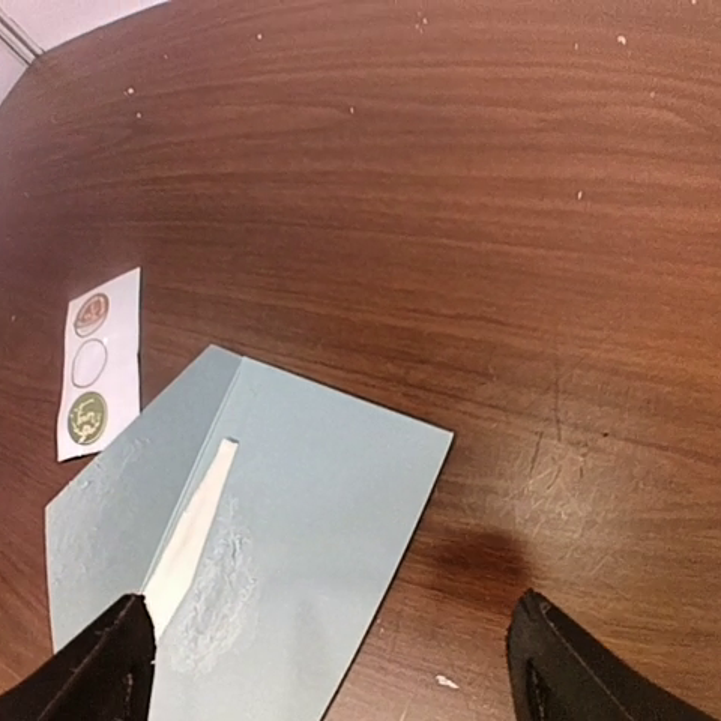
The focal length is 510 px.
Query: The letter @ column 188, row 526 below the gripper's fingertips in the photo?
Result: no
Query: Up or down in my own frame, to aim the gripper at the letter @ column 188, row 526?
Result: down
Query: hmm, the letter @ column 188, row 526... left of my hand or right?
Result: left
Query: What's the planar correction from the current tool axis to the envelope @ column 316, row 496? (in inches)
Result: left by 0.2, down by 2.1
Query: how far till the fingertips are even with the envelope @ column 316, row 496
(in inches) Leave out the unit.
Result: 4.3
